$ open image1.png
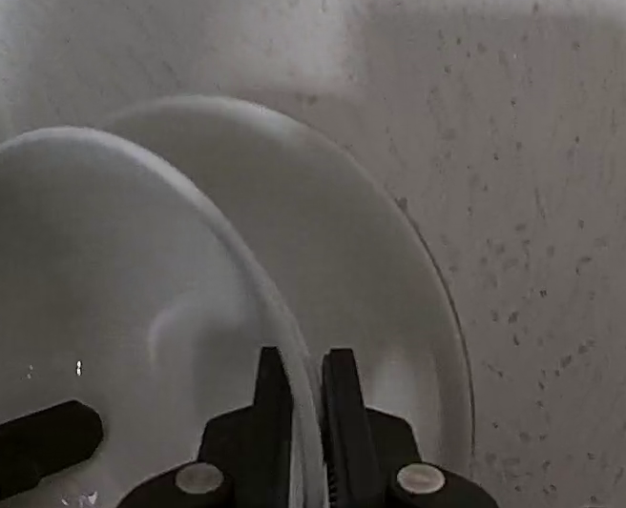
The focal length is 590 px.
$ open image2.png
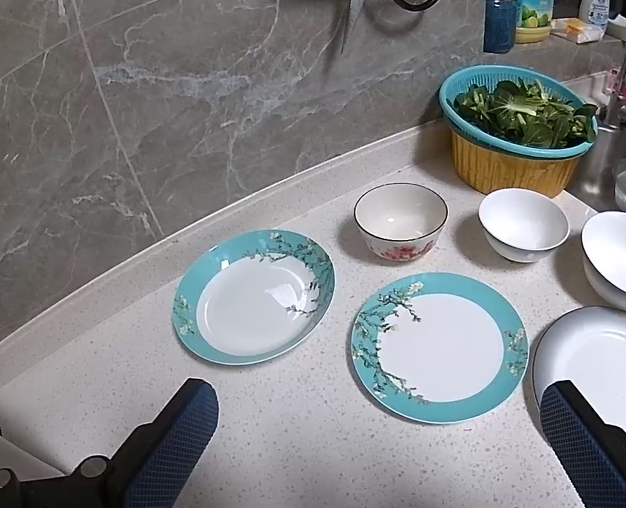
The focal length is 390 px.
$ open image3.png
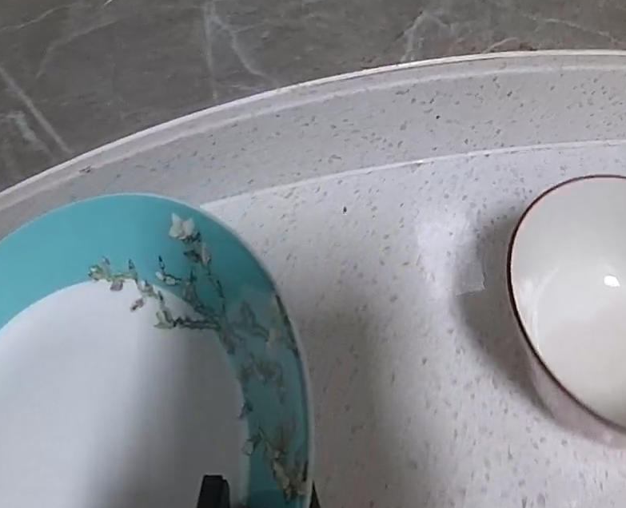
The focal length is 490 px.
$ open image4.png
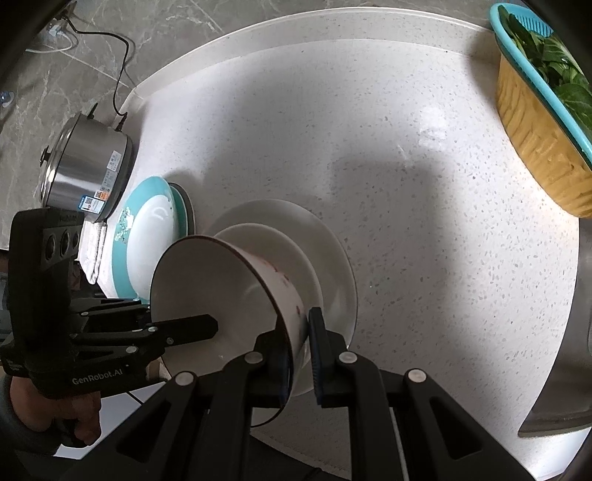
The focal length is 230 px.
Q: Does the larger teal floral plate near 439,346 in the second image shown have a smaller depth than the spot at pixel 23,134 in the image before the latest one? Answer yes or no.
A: No.
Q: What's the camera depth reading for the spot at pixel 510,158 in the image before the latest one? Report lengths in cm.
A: 28.8 cm.
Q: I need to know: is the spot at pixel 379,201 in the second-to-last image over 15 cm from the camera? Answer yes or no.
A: Yes.
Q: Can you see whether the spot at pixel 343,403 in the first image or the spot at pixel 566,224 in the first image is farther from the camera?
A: The spot at pixel 566,224 in the first image.
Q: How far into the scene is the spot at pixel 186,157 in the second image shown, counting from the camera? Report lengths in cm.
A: 47.8 cm.
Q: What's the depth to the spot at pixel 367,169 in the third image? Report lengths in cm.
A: 30.3 cm.
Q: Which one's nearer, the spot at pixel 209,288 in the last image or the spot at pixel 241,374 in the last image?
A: The spot at pixel 241,374 in the last image.
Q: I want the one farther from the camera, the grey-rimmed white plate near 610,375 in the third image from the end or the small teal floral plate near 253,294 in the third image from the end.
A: The small teal floral plate.
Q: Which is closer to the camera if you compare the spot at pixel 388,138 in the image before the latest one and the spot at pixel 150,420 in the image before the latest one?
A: The spot at pixel 150,420 in the image before the latest one.
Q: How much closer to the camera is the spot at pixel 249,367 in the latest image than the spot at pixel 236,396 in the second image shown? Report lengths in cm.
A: 35.2 cm.
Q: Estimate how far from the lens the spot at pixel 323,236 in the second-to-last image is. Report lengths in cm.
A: 27.9 cm.
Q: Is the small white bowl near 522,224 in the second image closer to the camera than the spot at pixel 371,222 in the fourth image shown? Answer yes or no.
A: No.
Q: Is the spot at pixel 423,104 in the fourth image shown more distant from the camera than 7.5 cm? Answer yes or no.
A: Yes.
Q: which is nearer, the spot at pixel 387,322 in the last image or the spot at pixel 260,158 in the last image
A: The spot at pixel 387,322 in the last image.
